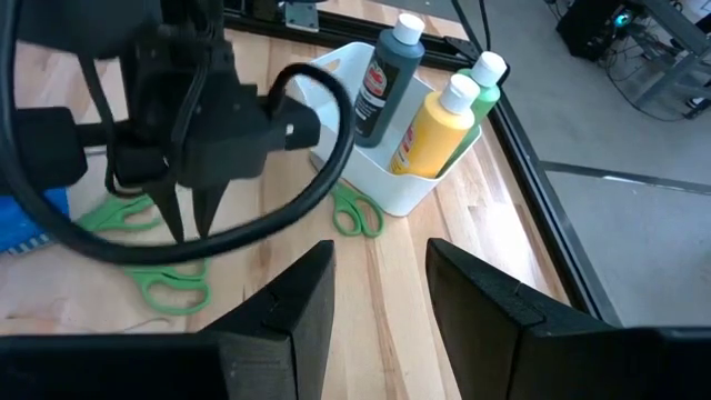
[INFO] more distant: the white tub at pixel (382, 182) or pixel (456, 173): pixel (456, 173)
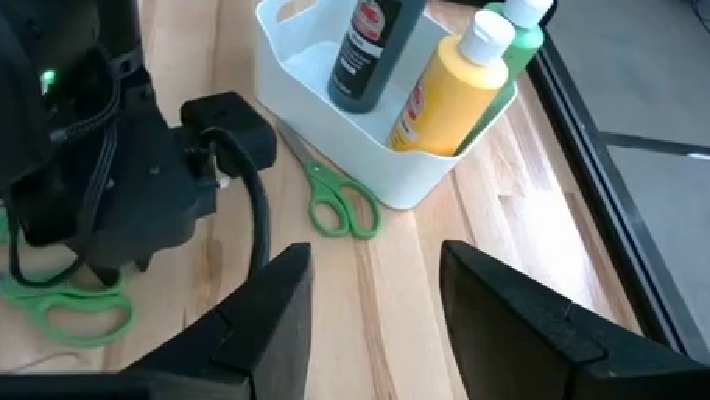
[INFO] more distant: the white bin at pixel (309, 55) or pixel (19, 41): the white bin at pixel (309, 55)
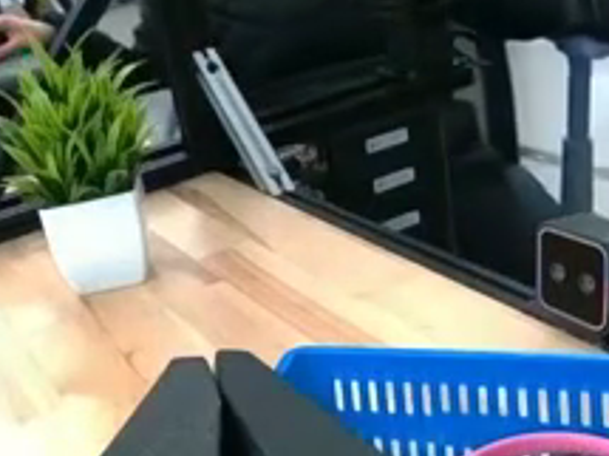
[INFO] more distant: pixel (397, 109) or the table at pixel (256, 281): pixel (397, 109)
